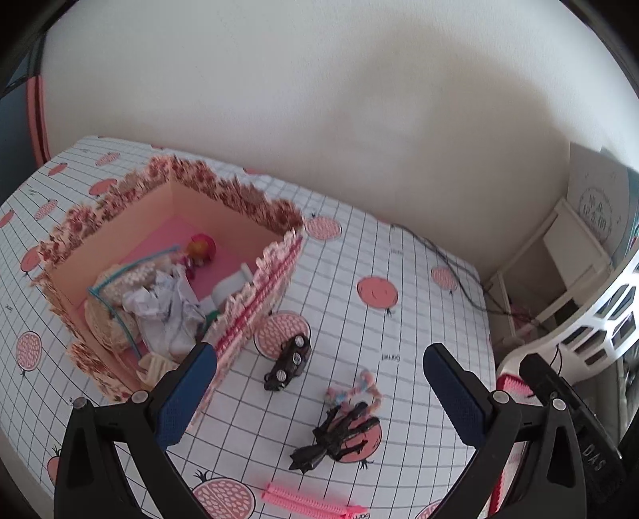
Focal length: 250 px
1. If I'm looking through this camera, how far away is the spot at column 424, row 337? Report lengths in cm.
34.4 cm.
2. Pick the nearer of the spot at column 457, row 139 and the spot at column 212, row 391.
The spot at column 212, row 391.
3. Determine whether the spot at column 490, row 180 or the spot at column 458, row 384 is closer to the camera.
The spot at column 458, row 384.
